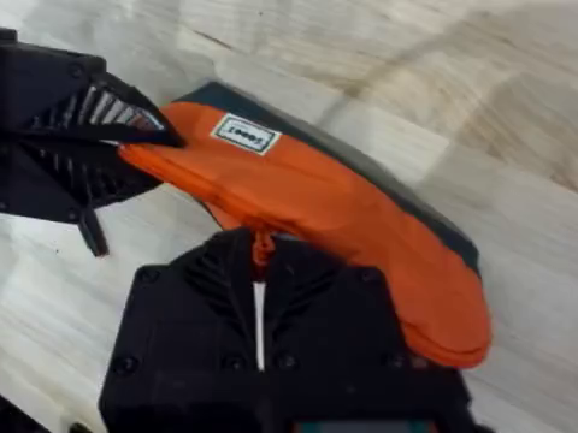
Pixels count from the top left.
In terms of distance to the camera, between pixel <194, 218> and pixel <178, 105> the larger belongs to pixel <194, 218>.
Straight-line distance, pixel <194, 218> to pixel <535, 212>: twenty-two centimetres.
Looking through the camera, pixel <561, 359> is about twenty-eight centimetres away.
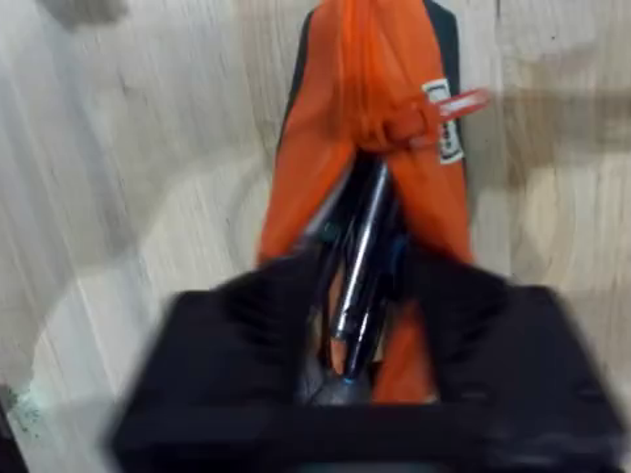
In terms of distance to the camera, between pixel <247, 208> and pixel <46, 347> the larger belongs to pixel <46, 347>.
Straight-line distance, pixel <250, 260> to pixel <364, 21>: seventeen centimetres.
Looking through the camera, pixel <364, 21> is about eighteen centimetres away.
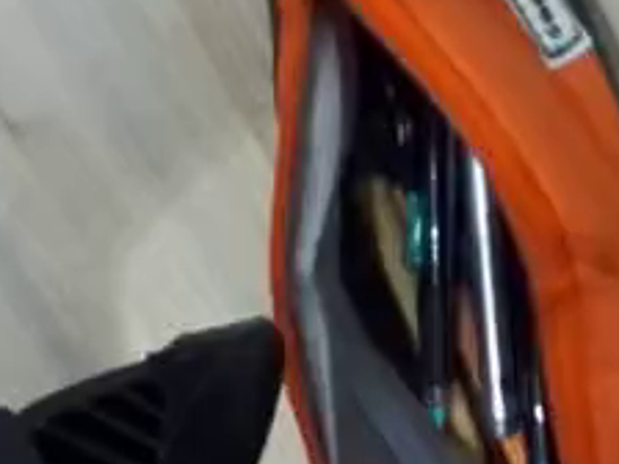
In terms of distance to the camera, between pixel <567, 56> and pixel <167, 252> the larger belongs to pixel <167, 252>.
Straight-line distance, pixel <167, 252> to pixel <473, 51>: seventeen centimetres.
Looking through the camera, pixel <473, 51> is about twenty-two centimetres away.
